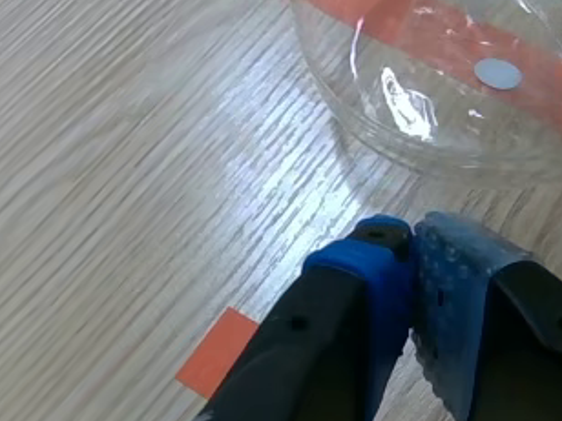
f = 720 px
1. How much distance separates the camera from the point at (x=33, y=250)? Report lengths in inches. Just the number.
7.4
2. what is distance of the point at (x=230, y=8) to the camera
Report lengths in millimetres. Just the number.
215
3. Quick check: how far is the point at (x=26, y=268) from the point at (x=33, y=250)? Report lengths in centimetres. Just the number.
0.5
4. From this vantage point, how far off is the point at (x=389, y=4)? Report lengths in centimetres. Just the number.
20.0
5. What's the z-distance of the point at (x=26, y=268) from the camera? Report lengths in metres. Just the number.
0.186
